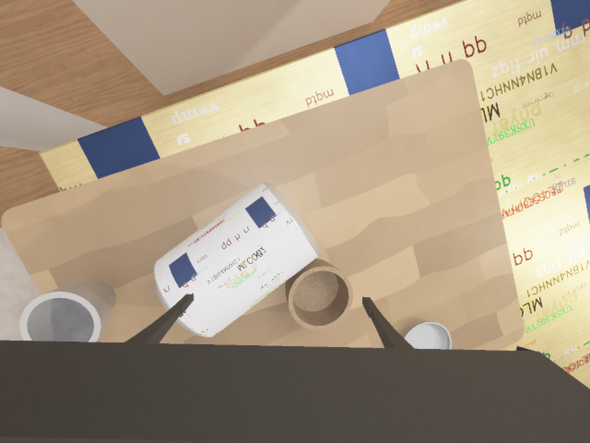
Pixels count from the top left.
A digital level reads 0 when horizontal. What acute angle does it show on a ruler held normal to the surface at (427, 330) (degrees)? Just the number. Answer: 88
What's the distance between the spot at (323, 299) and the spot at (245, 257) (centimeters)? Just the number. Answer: 11.8
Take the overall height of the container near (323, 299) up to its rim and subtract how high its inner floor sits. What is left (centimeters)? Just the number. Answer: 2.6
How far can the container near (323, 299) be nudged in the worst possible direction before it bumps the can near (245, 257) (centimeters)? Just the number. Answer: 0.8
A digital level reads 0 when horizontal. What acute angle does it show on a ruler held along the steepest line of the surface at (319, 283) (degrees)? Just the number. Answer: 0
